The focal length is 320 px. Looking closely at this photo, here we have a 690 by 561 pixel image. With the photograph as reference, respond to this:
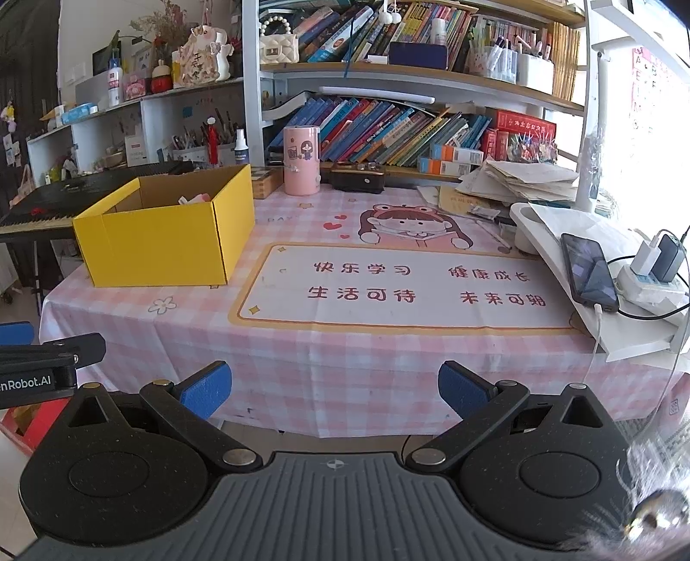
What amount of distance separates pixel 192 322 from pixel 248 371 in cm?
8.9

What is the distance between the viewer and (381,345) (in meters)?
0.330

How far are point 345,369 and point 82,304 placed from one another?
1.282 ft

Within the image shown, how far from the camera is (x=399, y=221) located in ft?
1.988

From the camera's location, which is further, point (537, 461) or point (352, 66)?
point (352, 66)

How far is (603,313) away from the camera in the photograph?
294 millimetres

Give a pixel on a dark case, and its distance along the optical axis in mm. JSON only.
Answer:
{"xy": [357, 177], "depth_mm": 738}

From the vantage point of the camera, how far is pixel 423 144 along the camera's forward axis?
2.657ft

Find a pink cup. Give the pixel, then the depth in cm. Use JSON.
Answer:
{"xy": [301, 160], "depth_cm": 68.6}

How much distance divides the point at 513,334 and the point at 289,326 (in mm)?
263

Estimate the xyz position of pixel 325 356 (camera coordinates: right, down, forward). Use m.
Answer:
(-0.008, 0.074, 0.337)

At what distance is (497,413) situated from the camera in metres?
0.069

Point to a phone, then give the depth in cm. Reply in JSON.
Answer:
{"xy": [588, 269], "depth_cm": 34.5}

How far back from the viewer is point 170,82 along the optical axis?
748mm

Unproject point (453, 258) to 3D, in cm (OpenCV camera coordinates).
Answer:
(19.3, -4.4, 48.6)

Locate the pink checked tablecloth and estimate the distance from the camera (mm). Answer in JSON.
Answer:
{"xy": [345, 345], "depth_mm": 330}

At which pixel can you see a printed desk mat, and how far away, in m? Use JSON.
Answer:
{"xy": [405, 284], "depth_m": 0.423}

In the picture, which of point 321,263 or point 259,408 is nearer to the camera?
point 259,408

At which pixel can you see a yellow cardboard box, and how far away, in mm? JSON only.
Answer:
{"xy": [168, 237], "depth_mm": 371}

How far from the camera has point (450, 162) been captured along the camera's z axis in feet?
2.560

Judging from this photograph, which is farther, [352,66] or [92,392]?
[352,66]

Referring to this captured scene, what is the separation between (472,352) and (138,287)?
1.475 ft

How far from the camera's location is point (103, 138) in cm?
100.9
